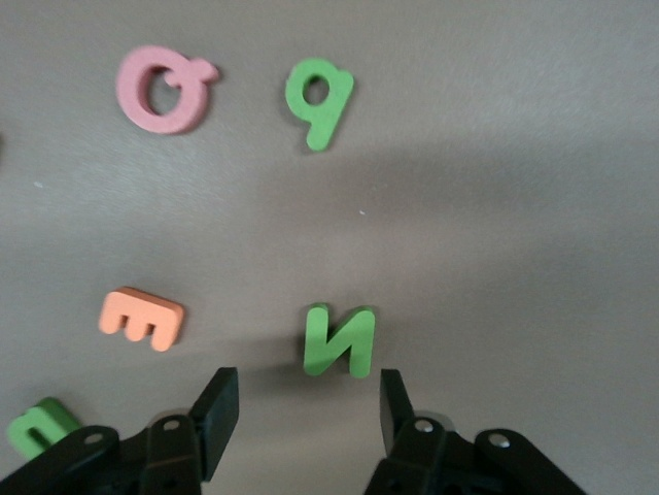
- How far off is the spot at pixel column 436, row 203 from whoever took this picture? Reply in plain English.
- From where the picture was taken, the spot at pixel column 436, row 203 is about 17.4 cm away.
- How far off is the spot at pixel column 106, row 18 from whoever took this picture? Reply in plain English.
- From where the picture was taken, the spot at pixel column 106, row 18 is about 15.6 cm away.
- How far off is the spot at pixel column 387, row 108 from whoever took this picture? Reply in plain English.
- From where the picture was taken, the spot at pixel column 387, row 108 is about 16.6 cm away.
- How far off is the spot at pixel column 55, row 139 from whoever took this picture? Reply in plain English.
- From where the picture was taken, the spot at pixel column 55, row 139 is about 16.5 cm away.
- How far off is the spot at pixel column 172, row 330 from whoever took this picture? Reply in plain English.
- From where the picture was taken, the spot at pixel column 172, row 330 is about 17.3 cm away.
- How far off is the spot at pixel column 444, row 414 from whoever took this picture? Reply in plain English.
- From where the picture was taken, the spot at pixel column 444, row 414 is about 19.4 cm away.
- Now find how far the spot at pixel column 55, row 139 is from the spot at pixel column 172, row 330. Reply in plain English.
- Taking depth into account, the spot at pixel column 172, row 330 and the spot at pixel column 55, row 139 are 9.3 cm apart.
